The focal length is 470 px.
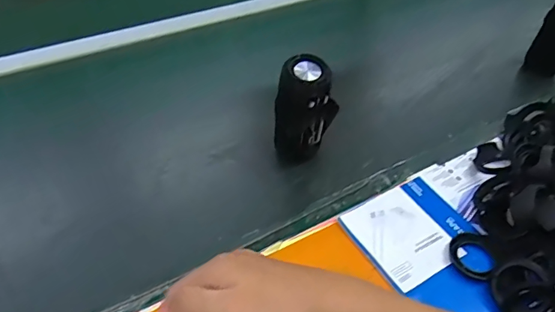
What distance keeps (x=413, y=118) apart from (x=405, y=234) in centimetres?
30.6

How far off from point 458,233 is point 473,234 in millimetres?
17

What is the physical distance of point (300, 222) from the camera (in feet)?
1.906

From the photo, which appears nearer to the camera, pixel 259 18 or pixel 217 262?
pixel 217 262

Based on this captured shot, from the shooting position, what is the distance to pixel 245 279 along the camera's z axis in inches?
12.77

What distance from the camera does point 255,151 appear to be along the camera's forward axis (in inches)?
26.45

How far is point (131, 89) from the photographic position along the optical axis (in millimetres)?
1195

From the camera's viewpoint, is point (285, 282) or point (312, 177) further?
point (312, 177)

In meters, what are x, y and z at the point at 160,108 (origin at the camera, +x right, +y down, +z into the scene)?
(-0.309, -0.127, 1.250)

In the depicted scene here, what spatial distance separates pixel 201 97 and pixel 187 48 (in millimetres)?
138

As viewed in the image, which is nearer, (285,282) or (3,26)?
(285,282)

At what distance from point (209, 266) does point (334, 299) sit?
94mm

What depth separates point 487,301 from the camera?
51.6 centimetres

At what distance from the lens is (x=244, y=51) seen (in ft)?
4.106

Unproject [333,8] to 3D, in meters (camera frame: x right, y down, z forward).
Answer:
(0.143, -0.376, 1.193)

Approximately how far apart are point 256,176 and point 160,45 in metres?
0.687

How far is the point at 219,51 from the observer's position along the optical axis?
4.074ft

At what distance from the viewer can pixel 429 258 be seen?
548 mm

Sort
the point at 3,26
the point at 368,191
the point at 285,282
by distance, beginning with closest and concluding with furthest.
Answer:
the point at 285,282 → the point at 368,191 → the point at 3,26

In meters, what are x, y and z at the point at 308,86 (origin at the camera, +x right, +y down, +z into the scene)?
(0.038, -0.086, 0.583)

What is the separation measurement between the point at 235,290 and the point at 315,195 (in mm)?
325

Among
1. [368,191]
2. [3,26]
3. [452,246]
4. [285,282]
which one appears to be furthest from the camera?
[3,26]

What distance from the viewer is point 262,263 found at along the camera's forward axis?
34.1cm
